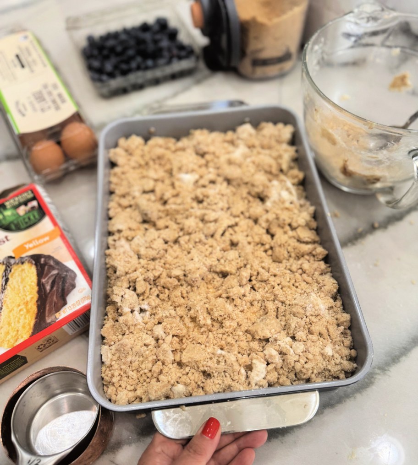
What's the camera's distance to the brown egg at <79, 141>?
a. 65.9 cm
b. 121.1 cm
a
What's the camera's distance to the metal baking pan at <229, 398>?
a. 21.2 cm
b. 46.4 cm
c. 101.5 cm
b
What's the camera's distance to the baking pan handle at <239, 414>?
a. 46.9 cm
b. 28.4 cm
a
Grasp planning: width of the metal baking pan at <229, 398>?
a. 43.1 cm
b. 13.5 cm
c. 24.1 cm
c
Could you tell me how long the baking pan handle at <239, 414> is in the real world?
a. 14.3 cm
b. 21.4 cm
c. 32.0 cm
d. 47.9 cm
a
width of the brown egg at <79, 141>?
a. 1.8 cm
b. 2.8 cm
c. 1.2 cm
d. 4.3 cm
d
